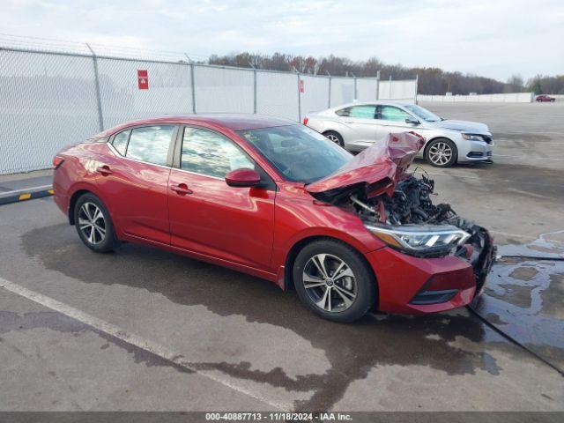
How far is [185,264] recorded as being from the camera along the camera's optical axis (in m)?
4.88

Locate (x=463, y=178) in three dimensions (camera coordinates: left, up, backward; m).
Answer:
(-3.88, 0.70, -9.79)

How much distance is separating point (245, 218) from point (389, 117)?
877 centimetres

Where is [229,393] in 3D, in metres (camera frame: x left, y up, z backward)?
(0.32, -1.11, -2.81)

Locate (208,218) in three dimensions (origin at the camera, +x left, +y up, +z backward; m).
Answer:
(0.65, -0.06, -4.09)

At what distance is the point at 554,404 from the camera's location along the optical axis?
8.98ft

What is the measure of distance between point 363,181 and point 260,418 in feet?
5.77

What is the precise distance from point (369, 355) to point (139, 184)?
271 cm

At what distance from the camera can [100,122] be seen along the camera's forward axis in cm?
1112

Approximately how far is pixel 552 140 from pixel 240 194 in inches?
666

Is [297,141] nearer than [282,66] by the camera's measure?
Yes

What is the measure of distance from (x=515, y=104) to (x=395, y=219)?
234 ft

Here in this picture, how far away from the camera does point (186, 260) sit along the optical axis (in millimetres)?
5000

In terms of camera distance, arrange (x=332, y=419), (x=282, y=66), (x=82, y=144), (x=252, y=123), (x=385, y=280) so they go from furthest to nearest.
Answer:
1. (x=282, y=66)
2. (x=82, y=144)
3. (x=252, y=123)
4. (x=385, y=280)
5. (x=332, y=419)

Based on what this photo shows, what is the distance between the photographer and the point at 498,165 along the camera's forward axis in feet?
37.8

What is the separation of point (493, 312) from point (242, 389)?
228 centimetres

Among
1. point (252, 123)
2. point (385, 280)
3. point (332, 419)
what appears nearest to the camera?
point (332, 419)

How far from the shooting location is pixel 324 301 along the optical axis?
12.0 feet

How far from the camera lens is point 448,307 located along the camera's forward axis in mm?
3387

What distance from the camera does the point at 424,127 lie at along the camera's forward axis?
1127 centimetres

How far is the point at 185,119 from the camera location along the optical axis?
4484mm

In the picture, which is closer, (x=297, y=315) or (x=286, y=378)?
(x=286, y=378)

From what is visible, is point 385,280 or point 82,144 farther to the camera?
point 82,144
